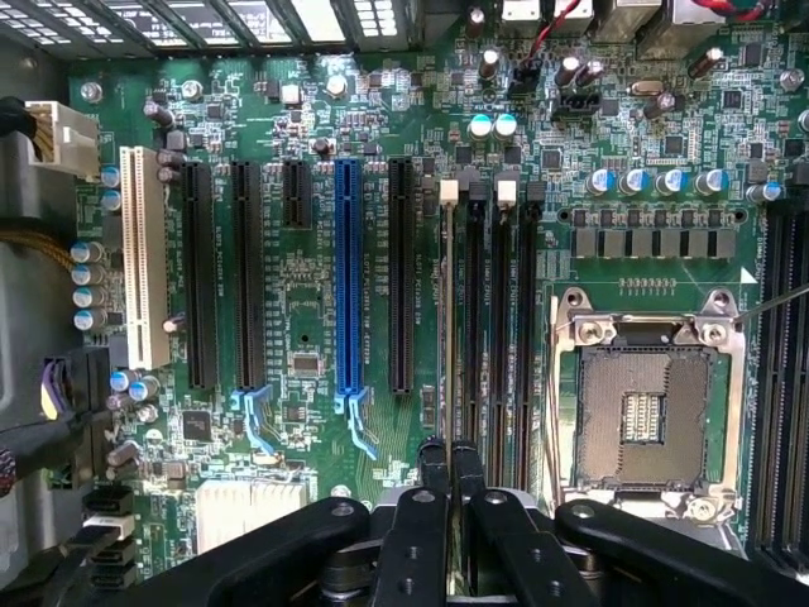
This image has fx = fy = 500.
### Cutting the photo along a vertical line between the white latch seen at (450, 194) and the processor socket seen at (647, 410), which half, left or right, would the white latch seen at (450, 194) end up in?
left

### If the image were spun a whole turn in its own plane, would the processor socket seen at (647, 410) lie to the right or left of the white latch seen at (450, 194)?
right

